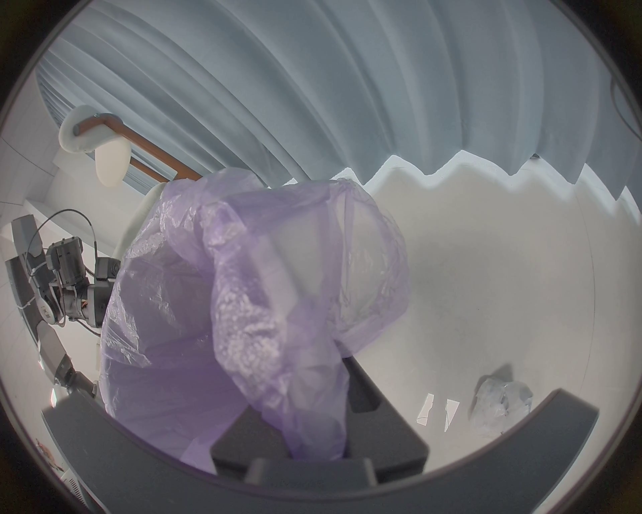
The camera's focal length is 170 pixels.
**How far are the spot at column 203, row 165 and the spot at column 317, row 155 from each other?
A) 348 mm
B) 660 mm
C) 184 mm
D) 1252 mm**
B) 660 mm

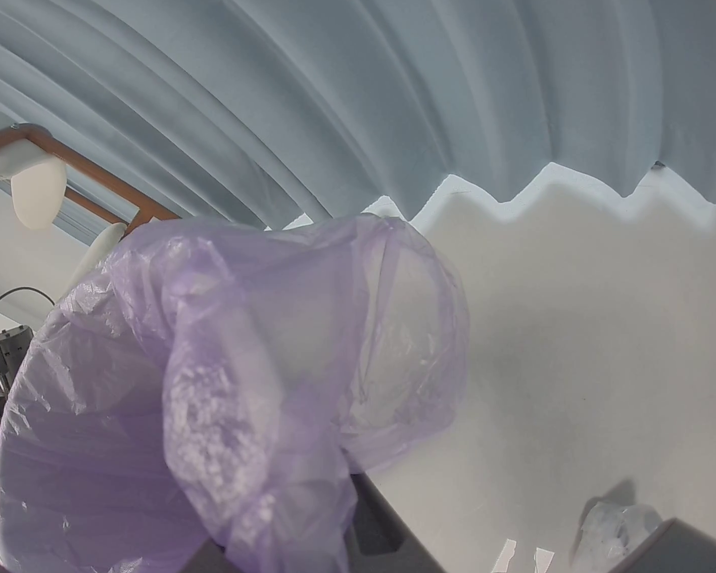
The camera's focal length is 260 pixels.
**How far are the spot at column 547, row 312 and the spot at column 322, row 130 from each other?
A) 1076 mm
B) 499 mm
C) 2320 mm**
B) 499 mm

